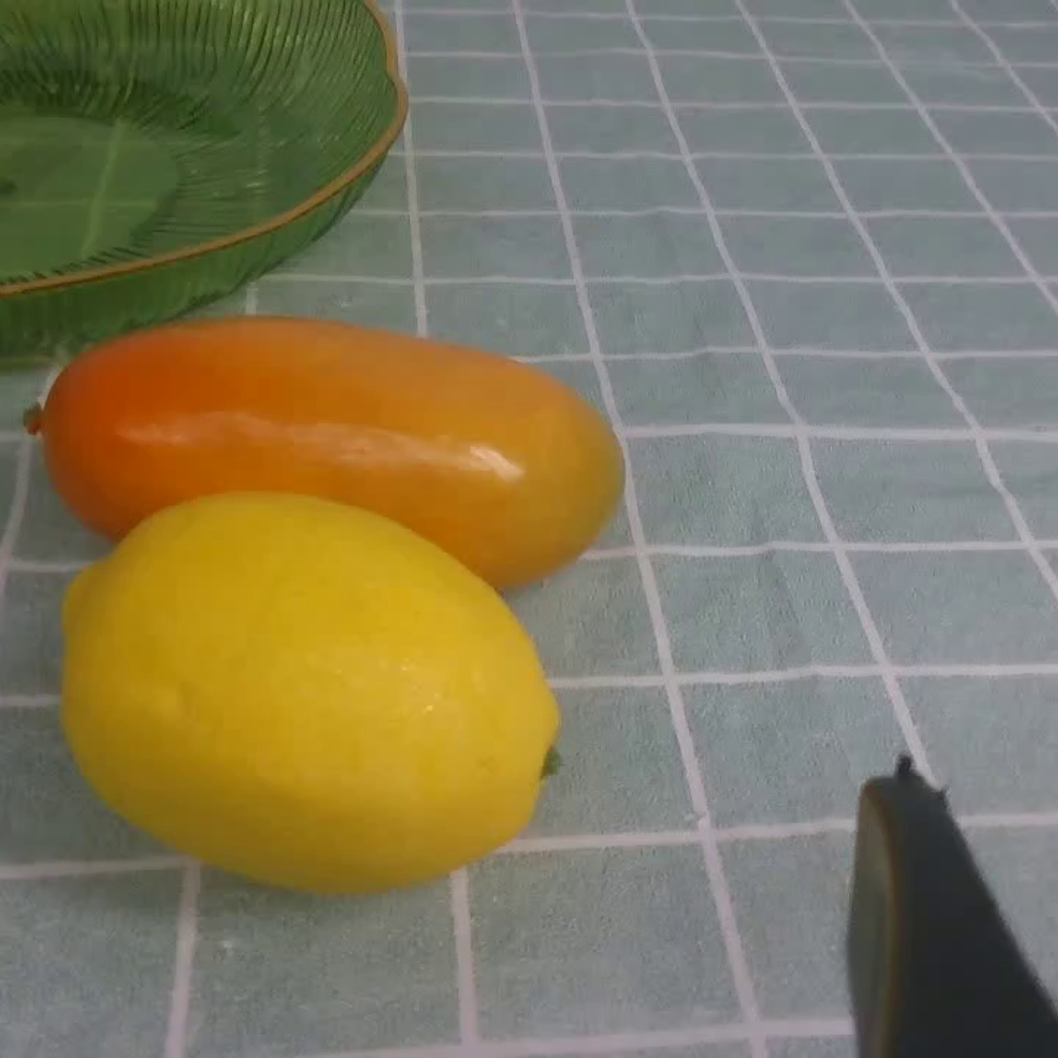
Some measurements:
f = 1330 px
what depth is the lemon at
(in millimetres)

203mm

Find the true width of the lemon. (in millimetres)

82mm

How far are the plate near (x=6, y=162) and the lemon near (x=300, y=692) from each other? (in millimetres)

292mm

